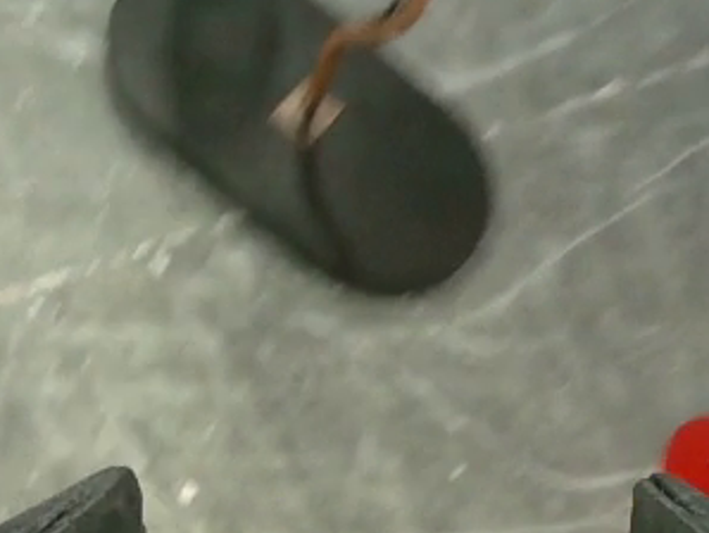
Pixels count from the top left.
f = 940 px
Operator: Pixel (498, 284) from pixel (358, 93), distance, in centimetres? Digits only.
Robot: 12.3
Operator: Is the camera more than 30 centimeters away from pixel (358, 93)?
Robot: Yes.
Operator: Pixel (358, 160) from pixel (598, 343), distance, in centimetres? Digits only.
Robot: 16.1
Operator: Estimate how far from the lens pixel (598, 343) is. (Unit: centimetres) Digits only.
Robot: 49.9
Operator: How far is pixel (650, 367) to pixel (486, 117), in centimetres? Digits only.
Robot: 16.7
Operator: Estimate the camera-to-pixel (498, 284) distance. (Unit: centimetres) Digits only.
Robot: 49.9
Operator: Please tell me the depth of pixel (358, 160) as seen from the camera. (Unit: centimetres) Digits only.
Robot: 48.8
